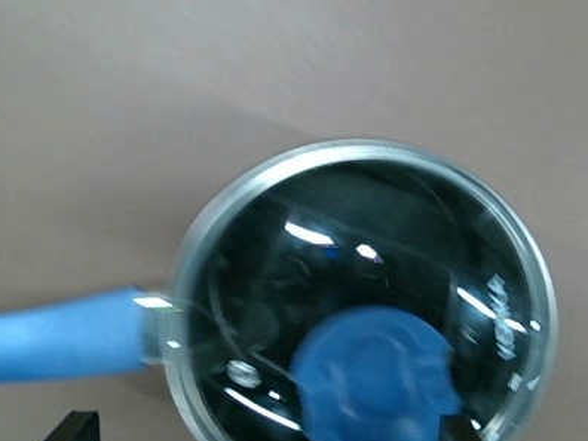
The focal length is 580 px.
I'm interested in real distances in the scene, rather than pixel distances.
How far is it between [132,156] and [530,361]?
0.768 ft

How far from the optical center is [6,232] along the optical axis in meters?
0.333

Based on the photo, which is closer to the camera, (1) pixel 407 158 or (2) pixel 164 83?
(1) pixel 407 158

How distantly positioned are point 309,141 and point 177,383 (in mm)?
149

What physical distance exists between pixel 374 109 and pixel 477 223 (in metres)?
0.102

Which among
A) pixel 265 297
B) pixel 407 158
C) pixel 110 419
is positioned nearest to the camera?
pixel 407 158

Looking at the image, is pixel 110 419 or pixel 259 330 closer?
pixel 259 330

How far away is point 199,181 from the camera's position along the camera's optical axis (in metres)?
0.331

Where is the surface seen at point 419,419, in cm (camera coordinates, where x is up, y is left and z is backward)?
(-7.4, -4.7, -21.5)

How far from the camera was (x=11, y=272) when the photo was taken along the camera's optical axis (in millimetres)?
337

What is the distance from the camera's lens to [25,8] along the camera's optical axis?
0.312 metres

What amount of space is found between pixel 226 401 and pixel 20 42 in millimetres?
222

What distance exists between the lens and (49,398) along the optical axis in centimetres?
35.1

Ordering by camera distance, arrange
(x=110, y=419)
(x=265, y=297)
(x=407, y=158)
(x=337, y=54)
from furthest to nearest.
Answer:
(x=110, y=419), (x=337, y=54), (x=265, y=297), (x=407, y=158)

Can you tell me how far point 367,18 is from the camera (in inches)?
12.51

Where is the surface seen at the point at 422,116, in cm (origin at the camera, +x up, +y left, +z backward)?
(6.0, -7.4, -32.8)

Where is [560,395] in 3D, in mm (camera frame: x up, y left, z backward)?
(-111, -168, -360)

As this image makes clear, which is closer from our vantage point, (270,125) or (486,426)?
(486,426)

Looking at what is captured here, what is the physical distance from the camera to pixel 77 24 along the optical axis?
314 millimetres

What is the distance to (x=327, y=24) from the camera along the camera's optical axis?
318 millimetres

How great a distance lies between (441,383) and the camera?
0.715 feet

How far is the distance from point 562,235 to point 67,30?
0.308 m

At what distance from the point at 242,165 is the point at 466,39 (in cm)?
14.6
